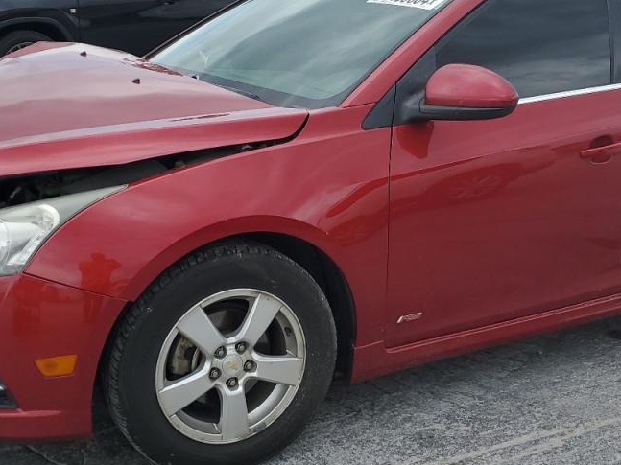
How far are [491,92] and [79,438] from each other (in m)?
1.59

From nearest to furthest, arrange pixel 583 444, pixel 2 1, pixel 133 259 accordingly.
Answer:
pixel 133 259 → pixel 583 444 → pixel 2 1

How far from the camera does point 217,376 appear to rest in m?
2.86

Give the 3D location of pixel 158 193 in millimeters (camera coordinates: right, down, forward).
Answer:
(-417, -108, 2720)

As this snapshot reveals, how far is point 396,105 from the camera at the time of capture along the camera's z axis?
10.3ft

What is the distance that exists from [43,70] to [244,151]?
3.35ft

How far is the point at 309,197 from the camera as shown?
294 centimetres

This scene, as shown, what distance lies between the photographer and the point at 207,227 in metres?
2.74

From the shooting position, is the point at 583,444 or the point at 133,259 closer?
the point at 133,259

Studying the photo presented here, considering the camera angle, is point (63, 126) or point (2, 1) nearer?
point (63, 126)

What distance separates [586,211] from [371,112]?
0.96 metres

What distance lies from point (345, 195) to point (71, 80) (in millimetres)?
1047

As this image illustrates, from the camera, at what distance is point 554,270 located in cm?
353

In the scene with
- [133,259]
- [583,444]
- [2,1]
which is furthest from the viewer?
[2,1]

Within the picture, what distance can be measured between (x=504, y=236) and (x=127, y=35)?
24.5 feet

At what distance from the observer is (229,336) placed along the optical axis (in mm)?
2872

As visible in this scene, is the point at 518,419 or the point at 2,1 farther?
the point at 2,1

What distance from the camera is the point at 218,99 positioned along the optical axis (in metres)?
3.16

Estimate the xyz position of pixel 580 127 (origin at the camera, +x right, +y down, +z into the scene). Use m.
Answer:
(0.95, -0.37, 3.48)

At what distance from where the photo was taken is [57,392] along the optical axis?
2698 millimetres

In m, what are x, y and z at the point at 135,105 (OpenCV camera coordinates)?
(-0.53, -0.39, 3.02)

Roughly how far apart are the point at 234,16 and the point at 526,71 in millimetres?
1340

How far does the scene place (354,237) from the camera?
9.94 feet
